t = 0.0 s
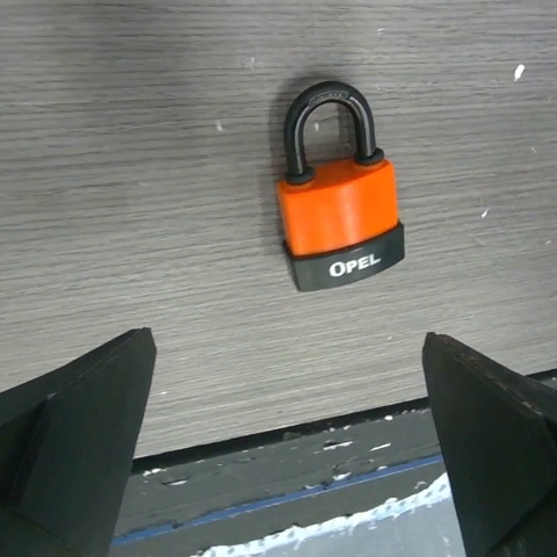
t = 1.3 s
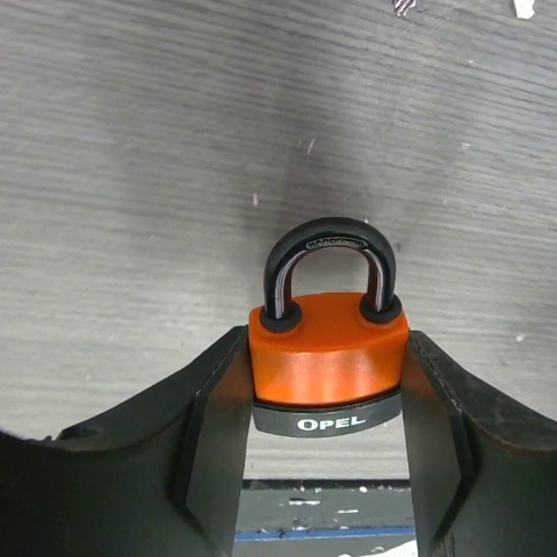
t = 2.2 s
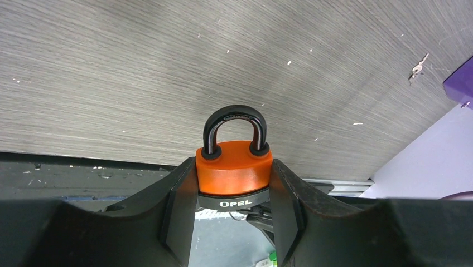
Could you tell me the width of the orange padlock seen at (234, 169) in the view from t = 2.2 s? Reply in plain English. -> The width of the orange padlock seen at (234, 169) in the view from t = 2.2 s is 42 millimetres.
